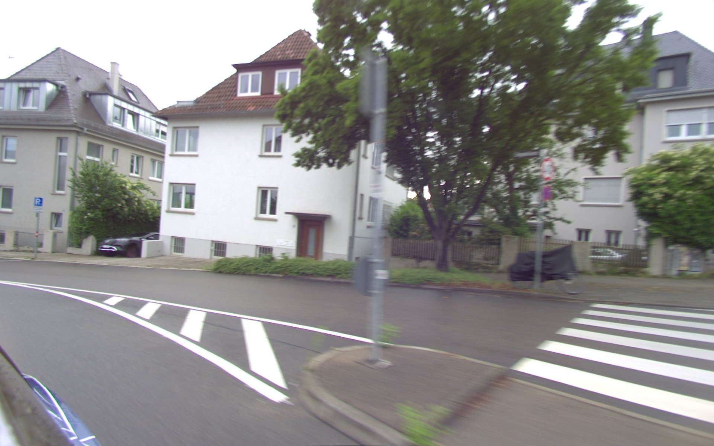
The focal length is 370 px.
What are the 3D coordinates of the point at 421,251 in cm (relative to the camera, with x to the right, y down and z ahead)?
(305, 127, 1610)

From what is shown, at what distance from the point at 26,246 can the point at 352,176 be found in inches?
819

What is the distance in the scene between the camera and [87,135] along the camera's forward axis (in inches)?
883

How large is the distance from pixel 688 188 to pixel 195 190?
21.1 meters

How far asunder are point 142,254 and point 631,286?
20.9 metres

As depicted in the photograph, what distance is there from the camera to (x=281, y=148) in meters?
17.9

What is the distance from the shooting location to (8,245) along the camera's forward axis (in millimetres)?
21553

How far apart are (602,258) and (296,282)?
1156 centimetres

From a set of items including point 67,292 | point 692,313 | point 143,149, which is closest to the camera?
point 692,313

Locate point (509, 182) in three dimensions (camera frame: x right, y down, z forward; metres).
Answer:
(7.15, -1.72, 16.77)

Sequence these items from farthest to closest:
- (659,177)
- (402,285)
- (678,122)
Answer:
(678,122)
(659,177)
(402,285)

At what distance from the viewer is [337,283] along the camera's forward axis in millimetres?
12037

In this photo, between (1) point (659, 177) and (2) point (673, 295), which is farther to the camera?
(1) point (659, 177)

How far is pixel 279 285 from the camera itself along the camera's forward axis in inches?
529

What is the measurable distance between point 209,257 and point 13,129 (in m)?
15.3

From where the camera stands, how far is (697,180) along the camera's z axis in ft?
44.0

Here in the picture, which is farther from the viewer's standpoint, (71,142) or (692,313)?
(71,142)

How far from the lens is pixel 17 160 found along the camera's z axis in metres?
22.7

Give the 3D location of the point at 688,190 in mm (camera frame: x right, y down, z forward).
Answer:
(11884, -1080, 13099)

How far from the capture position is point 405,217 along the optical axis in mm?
19054

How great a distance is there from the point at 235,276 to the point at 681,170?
17.2 metres

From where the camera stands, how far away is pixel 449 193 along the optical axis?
11.6 meters

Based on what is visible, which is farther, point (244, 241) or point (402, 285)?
point (244, 241)
